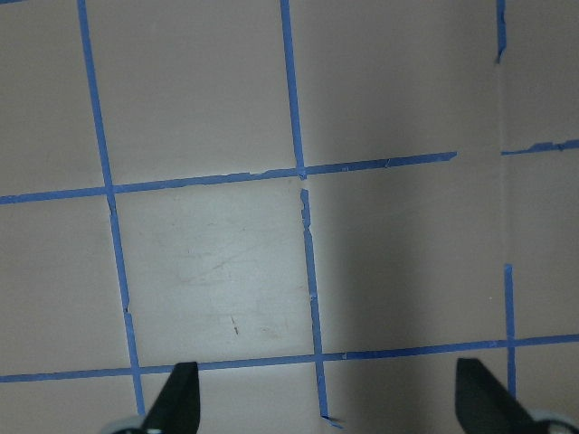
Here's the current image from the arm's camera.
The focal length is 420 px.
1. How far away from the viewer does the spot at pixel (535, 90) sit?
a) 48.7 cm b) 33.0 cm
a) 48.7 cm
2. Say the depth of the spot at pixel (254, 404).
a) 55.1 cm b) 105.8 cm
a) 55.1 cm
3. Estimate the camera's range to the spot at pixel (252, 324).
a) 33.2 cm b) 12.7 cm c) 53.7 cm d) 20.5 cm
c) 53.7 cm
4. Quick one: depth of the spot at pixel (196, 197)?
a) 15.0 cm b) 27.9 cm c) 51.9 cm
c) 51.9 cm
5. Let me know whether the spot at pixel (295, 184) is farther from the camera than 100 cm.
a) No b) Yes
a) No
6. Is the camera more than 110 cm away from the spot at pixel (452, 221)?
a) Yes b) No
b) No
